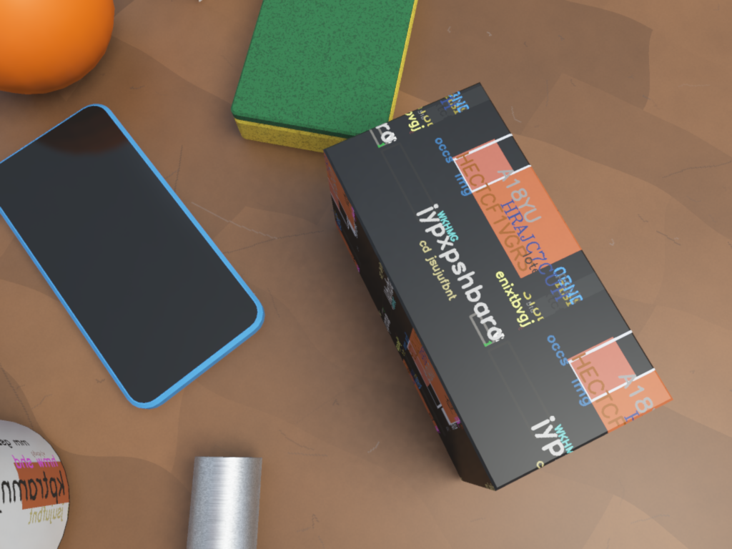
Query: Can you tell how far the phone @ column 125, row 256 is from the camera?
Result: 27.7cm
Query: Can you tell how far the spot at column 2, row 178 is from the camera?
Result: 28.9cm
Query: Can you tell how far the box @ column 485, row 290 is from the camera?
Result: 20.0cm
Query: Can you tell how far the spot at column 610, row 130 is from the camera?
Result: 30.1cm
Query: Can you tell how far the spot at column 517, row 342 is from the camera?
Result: 19.5cm
